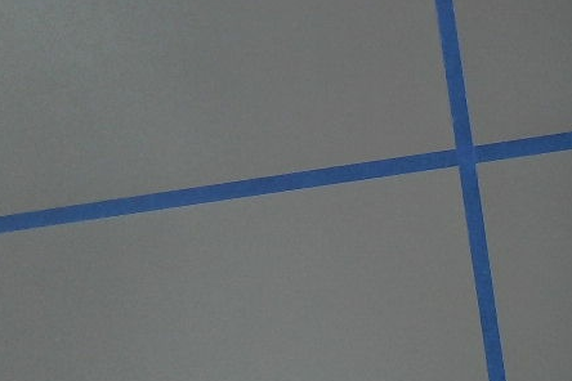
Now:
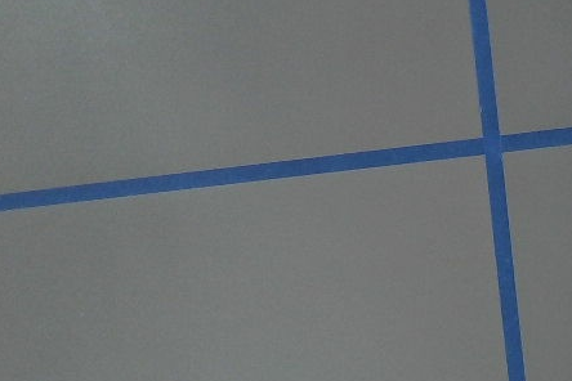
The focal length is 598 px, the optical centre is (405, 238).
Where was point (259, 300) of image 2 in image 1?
[239, 318]
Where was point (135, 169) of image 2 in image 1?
[110, 191]
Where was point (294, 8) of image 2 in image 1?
[261, 24]
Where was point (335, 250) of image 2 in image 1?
[313, 266]
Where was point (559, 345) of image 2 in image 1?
[539, 353]
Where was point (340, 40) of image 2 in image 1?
[309, 55]
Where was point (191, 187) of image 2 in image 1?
[166, 207]
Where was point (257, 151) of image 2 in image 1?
[230, 169]
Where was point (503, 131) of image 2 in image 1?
[475, 142]
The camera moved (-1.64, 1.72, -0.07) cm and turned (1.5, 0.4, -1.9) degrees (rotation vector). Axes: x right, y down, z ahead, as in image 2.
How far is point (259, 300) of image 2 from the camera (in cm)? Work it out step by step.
Match in image 1: (239, 318)
Lens distortion: small
Corrected for the turn = (239, 318) rotated by (-1.5, -0.4, 1.9) degrees = (231, 329)
Disparity in y = 329 − 300 = 29 px
Pixels from centre = 329 − 238 = 91 px
Depth = (focal length × move down − pixels from centre × move ahead) / disparity = (598 × 1.72 − 91 × (-0.07)) / 29 = (1028.56 − (-6.37)) / 29 = 1034.93 / 29 = 35.7 cm
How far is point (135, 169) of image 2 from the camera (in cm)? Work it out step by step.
Match in image 1: (110, 191)
Lens distortion: small
Corrected for the turn = (110, 191) rotated by (-1.5, -0.4, 1.9) degrees = (107, 197)
Disparity in x = 107 − 135 = -28 px
Pixels from centre = 107 − 405 = -298 px
Depth = (focal length × move right − pixels from centre × move ahead) / disparity = (598 × (-1.64) − (-298) × (-0.07)) / (-28) = (-980.72 − 20.86) / (-28) = -1001.58 / (-28) = 35.8 cm
